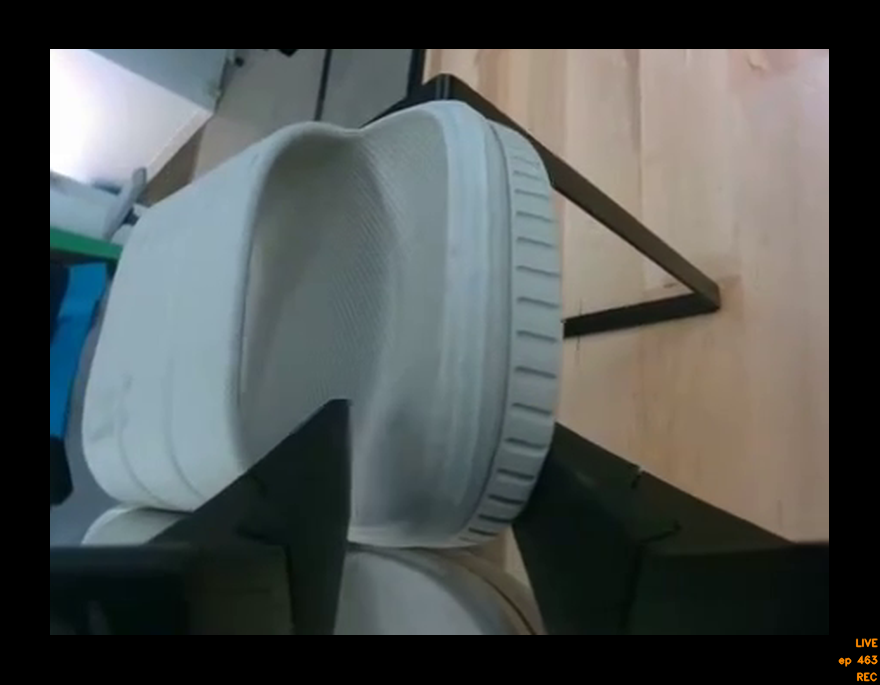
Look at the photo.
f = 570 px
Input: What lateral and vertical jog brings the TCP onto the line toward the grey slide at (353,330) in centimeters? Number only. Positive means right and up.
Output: -1.7, 0.9
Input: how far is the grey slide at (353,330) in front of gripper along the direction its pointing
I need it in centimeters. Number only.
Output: 2.4
